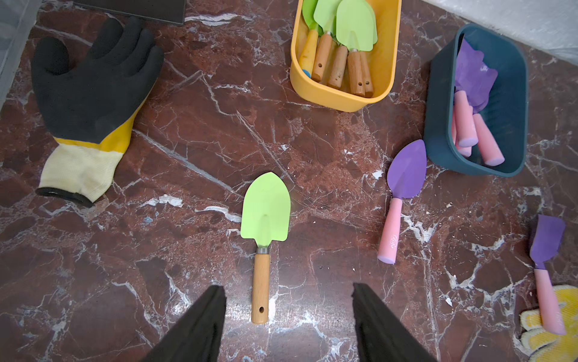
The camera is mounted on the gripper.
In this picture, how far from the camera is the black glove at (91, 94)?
25cm.

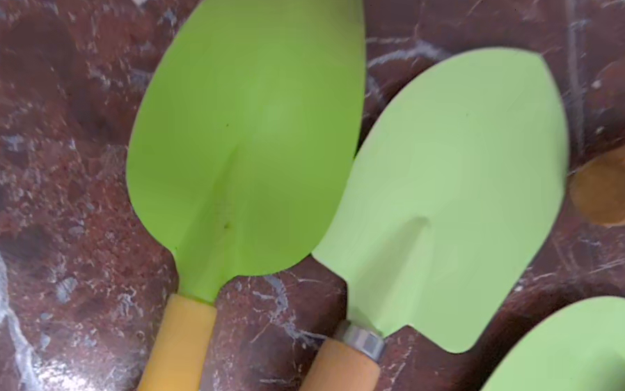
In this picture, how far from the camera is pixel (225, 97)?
15cm.

